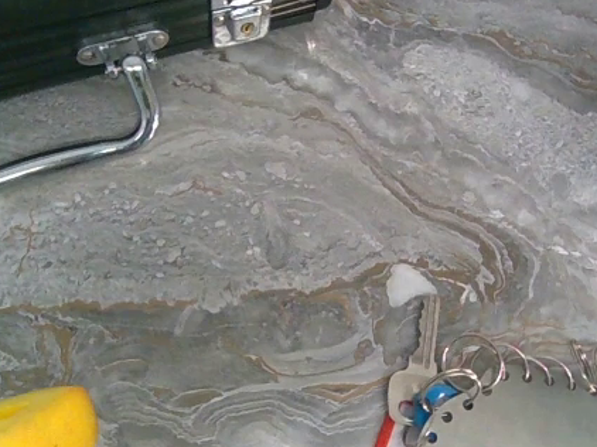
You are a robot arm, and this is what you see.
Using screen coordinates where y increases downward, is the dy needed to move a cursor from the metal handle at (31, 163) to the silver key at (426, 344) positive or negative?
positive
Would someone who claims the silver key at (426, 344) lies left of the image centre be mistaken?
yes
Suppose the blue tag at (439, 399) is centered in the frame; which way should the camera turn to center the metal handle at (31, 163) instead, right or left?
left
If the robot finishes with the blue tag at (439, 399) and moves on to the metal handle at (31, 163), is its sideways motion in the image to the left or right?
left
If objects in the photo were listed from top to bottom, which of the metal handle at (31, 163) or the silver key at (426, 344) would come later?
the silver key
